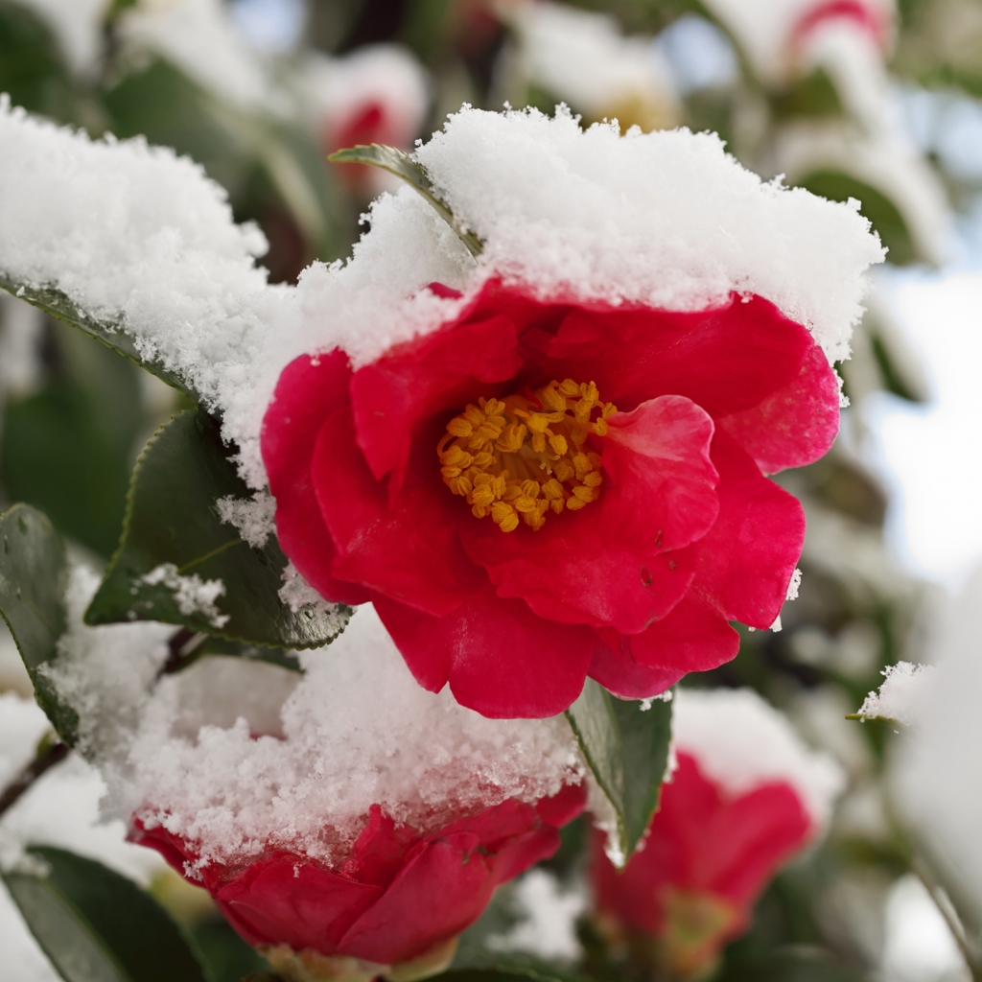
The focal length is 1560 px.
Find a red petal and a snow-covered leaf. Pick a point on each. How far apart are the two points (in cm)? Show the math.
Red petal: pixel (683, 353), depth ~ 18.7 cm
Snow-covered leaf: pixel (199, 552), depth ~ 17.9 cm
Difference in the image plane ~ 6.1 cm
Depth difference = 18.7 - 17.9 = 0.8 cm
Distance = sqrt(difference in the image plane**2 + depth difference**2) = sqrt(6.1**2 + 0.8**2) = 6.2 cm
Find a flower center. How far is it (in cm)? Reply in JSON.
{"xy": [526, 453], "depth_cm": 20.3}
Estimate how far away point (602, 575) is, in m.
0.187
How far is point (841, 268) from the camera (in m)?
0.188
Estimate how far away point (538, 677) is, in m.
0.181
